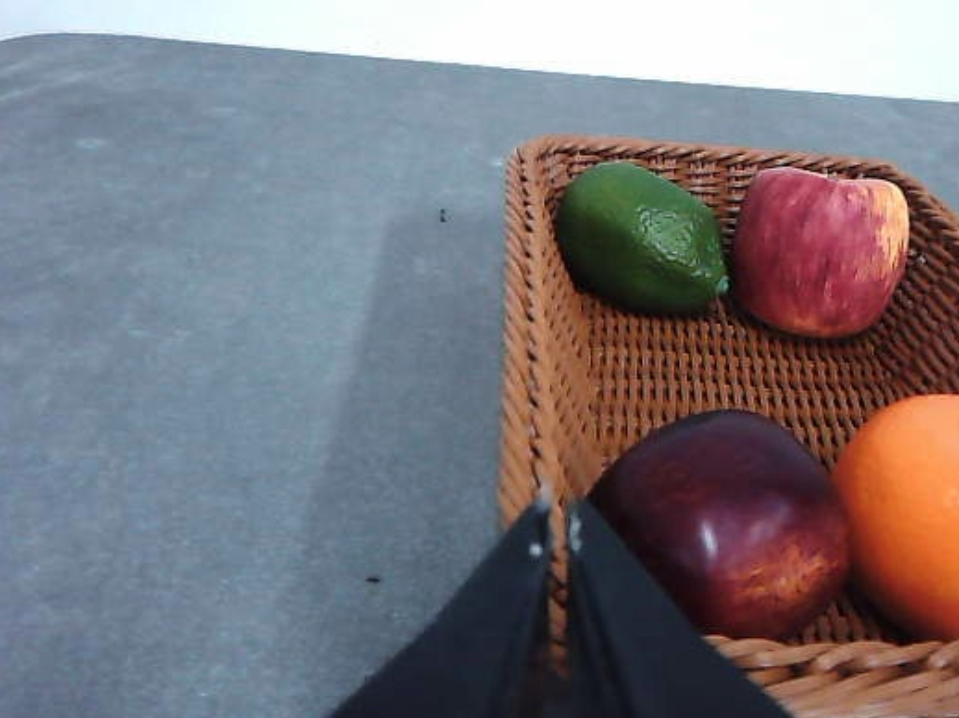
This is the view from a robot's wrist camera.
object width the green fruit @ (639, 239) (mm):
58
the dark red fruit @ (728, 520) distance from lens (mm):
199
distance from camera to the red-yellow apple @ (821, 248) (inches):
13.1
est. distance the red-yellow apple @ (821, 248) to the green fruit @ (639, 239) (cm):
7.2
